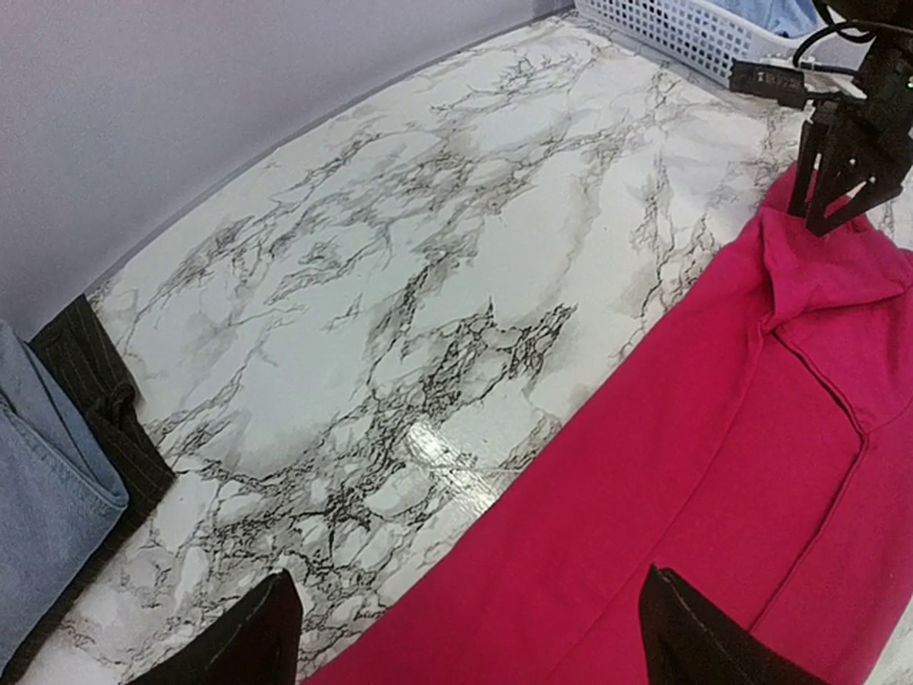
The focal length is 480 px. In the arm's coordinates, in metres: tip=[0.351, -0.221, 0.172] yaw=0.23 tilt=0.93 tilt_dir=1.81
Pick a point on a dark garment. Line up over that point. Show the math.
Dark garment: pixel (74, 346)
Spot straight below the gripper: (479, 597)
Offset right in the image ≈ -0.315 m
Offset up in the image ≈ 0.153 m
Image right, in the arm's axes = (cos(yaw), sin(yaw)) = (cos(0.23), sin(0.23)) = (0.974, 0.228)
Image up, in the arm's axes = (-sin(yaw), cos(yaw)) = (-0.228, 0.974)
Move = offset right · image right + offset up · image up = -0.315 · (0.974, 0.228) + 0.153 · (-0.228, 0.974) = (-0.342, 0.077) m
New position = tip + move = (0.351, -0.221) + (-0.342, 0.077) = (0.009, -0.144) m
Length of the move = √((-0.342)² + 0.077²) = 0.351 m
Lined up already (within 0.02 m)? 0.351 ≥ 0.02, so no
